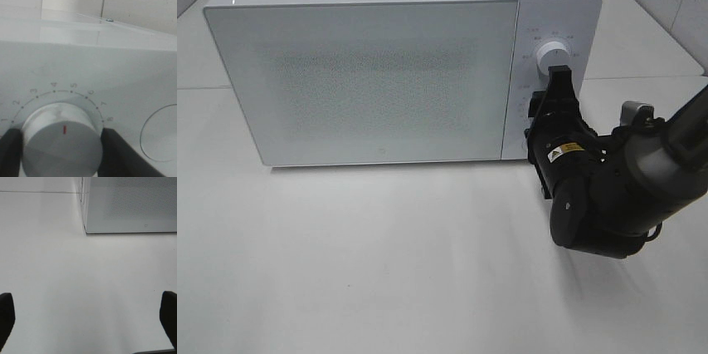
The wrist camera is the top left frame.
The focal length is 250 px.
How much distance separates the camera from the numbered dial located at (61, 149)? (Unit: cm) Answer in JSON. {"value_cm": 10.9}
